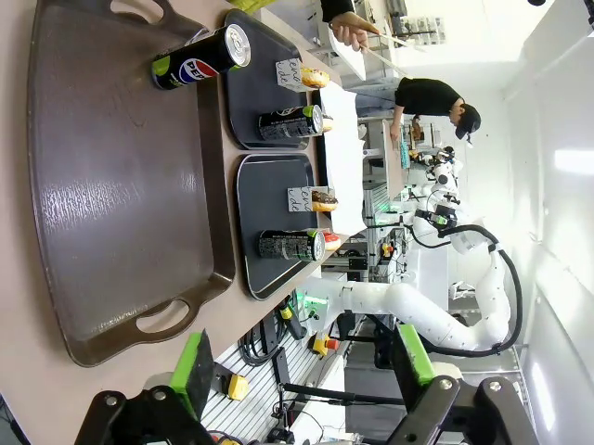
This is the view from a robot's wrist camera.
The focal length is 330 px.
camera-to-spot at (302, 213) distance: 31.3 inches
camera-to-spot at (136, 248) distance: 13.6 inches
camera-to-spot at (88, 275) distance: 11.2 inches
camera-to-spot at (526, 252) distance: 126.3 inches
camera-to-spot at (154, 311) distance: 14.5 inches
camera-to-spot at (502, 363) distance: 125.1 inches
the spot at (538, 280) z distance from camera: 110.3 inches
